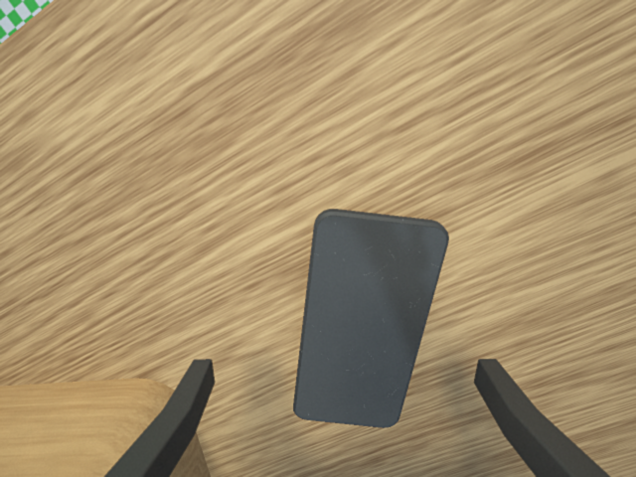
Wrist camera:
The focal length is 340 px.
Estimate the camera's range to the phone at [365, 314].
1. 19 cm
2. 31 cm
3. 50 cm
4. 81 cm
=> 1
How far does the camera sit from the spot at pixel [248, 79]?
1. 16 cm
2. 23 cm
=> 1
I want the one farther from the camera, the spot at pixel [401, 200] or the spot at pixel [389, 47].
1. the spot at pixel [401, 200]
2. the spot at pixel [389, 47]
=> 1
